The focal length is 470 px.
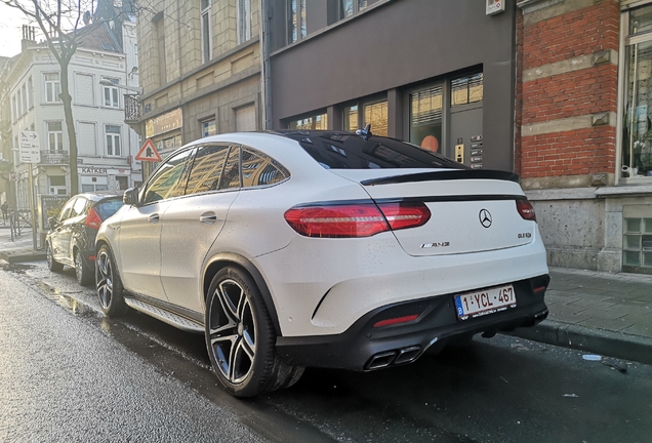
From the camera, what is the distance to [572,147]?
21.3 ft

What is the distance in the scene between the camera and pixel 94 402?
3016 mm

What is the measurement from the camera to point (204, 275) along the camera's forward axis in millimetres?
3318

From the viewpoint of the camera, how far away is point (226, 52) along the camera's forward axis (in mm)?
14500

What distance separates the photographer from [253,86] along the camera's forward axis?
13602 mm

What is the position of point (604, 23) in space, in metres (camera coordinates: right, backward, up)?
(3.60, -6.14, 2.57)

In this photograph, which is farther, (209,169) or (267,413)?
(209,169)

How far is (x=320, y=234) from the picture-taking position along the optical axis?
2496 mm

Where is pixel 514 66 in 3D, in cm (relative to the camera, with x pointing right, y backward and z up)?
(283, -713, 234)

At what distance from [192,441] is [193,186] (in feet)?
6.56

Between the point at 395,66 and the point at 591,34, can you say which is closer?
the point at 591,34

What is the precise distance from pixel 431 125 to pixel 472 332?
22.1 ft

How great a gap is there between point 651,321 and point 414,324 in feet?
8.94

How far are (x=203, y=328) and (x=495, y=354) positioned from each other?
2.28 meters

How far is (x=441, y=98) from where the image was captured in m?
8.62

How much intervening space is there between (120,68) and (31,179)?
3028 centimetres

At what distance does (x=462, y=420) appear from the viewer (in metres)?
2.65

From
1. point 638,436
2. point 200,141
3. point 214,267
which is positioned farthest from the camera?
point 200,141

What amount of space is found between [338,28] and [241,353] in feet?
29.9

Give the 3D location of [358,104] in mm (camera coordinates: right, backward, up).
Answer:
(717, -10531, 2607)

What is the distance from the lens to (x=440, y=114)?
866 cm

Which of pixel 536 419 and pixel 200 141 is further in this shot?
pixel 200 141

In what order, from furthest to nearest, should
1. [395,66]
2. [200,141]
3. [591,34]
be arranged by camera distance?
1. [395,66]
2. [591,34]
3. [200,141]
